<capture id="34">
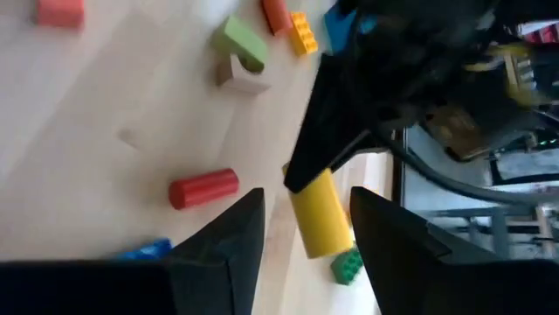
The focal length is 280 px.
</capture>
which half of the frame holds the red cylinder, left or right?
Left.
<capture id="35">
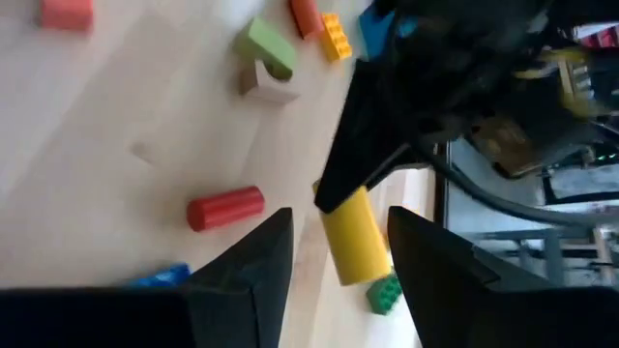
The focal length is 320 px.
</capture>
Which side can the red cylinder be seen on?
Left.
